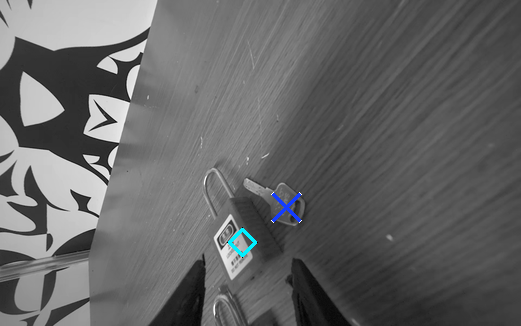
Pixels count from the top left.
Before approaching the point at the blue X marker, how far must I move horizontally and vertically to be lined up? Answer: right 2.6cm; up 1.3cm
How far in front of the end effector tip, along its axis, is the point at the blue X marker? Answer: roughly 3.1cm
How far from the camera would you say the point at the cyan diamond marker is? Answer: roughly 11.3cm
